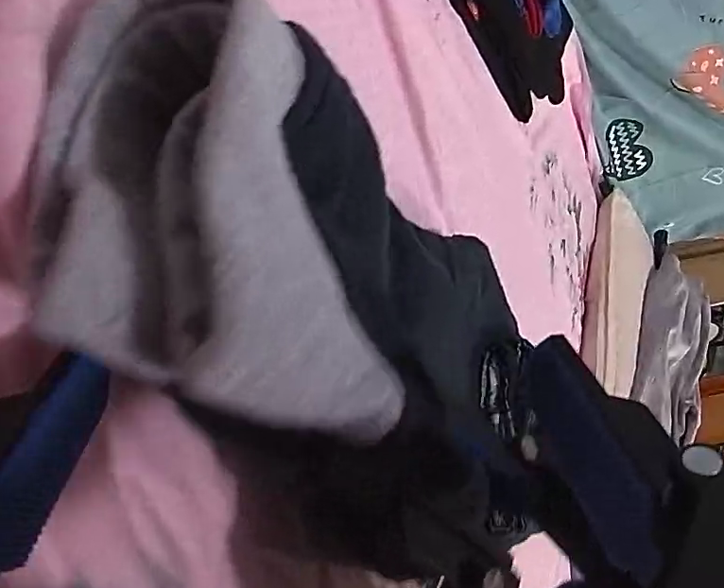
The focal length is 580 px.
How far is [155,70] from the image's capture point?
0.123 m

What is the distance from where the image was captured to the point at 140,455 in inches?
5.27

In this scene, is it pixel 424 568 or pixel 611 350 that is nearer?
pixel 424 568

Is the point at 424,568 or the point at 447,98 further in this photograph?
the point at 447,98

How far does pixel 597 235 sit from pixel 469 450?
0.931 meters

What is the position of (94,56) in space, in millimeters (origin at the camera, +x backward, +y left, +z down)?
(-121, 64, -55)

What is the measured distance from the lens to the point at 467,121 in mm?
415

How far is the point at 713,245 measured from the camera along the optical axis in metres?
1.331

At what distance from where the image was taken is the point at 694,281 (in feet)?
3.300

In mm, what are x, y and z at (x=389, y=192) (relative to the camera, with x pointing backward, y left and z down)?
(-292, -14, -51)

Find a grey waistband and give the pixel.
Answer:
(213, 186)

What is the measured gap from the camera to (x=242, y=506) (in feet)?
0.531

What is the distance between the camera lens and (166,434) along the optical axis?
143 millimetres

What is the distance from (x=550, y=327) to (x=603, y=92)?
47.5 cm

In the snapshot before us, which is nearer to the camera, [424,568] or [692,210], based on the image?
[424,568]

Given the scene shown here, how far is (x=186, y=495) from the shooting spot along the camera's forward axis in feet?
0.474

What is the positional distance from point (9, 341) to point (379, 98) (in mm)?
230

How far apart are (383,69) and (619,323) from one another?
29.91 inches
